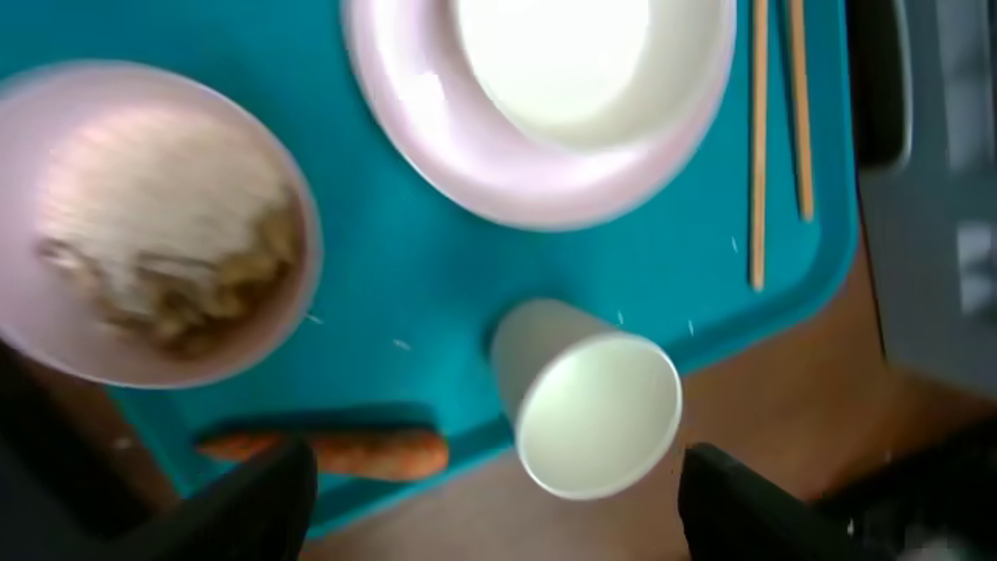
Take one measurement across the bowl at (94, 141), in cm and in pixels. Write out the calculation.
Physical size ≈ 12.1 cm
Edge pixels: (160, 69), (160, 388)
Size in pixels = 388 - 69 = 319 px
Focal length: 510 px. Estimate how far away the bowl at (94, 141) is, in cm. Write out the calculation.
Depth = focal length × physical size / size in pixels = 510 × 12.1 / 319 = 19.3 cm
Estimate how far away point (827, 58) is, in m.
0.283
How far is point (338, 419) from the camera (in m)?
0.273
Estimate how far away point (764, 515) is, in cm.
6.8
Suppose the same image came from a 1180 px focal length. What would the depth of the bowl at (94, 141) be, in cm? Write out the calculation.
Depth = focal length × physical size / size in pixels = 1180 × 12.1 / 319 = 44.8 cm
